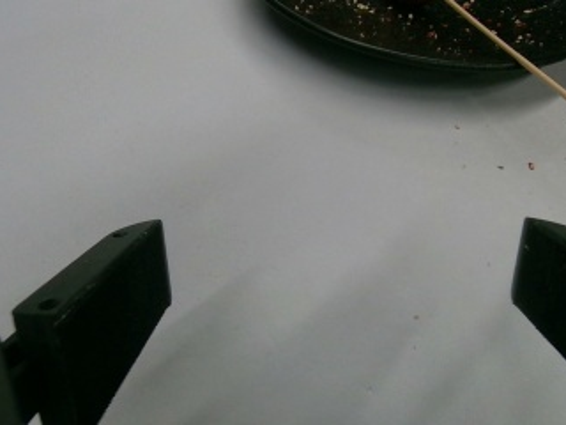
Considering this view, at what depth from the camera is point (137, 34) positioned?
200 millimetres

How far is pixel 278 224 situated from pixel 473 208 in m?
0.077

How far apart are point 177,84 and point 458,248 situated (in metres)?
0.140

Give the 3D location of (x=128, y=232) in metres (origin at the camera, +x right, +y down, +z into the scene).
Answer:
(-0.033, 0.004, 0.083)

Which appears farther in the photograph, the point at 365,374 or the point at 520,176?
the point at 520,176

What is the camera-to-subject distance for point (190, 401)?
0.108m

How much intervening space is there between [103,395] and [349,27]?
0.178 meters

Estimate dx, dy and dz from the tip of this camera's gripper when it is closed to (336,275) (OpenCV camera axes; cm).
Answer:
(0.3, 1.4, 1.7)

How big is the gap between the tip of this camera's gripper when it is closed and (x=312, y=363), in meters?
0.038

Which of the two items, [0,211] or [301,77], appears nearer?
[0,211]

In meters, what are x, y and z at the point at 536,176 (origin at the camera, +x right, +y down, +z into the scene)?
(0.108, -0.015, 0.157)

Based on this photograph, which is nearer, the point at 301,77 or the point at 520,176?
the point at 520,176

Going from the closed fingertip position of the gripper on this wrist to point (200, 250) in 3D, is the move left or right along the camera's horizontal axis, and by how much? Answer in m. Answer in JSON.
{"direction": "left", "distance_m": 0.043}

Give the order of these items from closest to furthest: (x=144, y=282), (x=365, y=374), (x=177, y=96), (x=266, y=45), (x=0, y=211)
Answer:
(x=144, y=282)
(x=365, y=374)
(x=0, y=211)
(x=177, y=96)
(x=266, y=45)

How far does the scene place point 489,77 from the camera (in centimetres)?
19.3

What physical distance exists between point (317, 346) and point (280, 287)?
0.022 meters

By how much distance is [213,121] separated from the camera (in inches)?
6.57

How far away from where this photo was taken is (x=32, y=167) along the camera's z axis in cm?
14.9

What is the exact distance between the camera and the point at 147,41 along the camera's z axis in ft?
0.644

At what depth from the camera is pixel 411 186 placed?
152 millimetres

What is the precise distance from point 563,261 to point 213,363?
3.67 inches

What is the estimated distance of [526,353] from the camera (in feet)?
0.381

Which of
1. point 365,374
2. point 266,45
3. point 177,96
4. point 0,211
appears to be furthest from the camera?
point 266,45

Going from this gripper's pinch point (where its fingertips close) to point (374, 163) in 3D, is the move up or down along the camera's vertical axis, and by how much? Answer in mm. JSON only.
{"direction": "up", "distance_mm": 28}

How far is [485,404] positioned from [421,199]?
0.074 m

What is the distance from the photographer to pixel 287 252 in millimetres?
134

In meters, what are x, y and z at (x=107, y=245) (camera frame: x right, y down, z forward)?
(-0.035, 0.006, 0.077)
